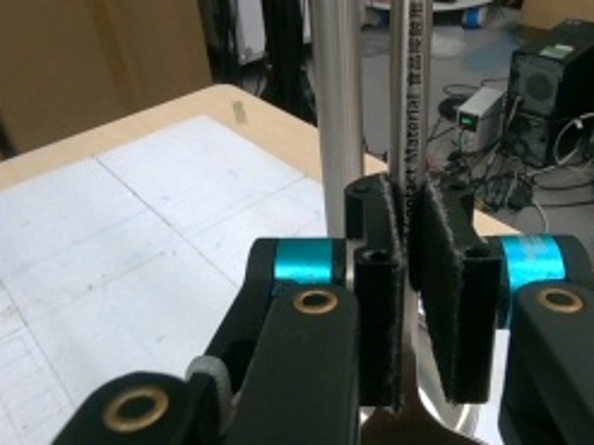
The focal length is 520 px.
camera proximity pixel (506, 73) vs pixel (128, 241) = Pixel (128, 241)
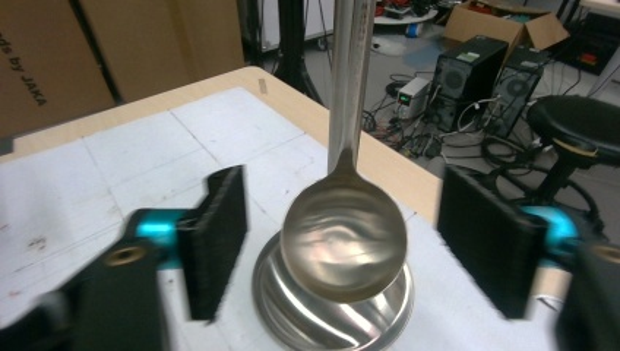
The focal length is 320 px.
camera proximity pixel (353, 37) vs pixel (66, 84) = Pixel (353, 37)
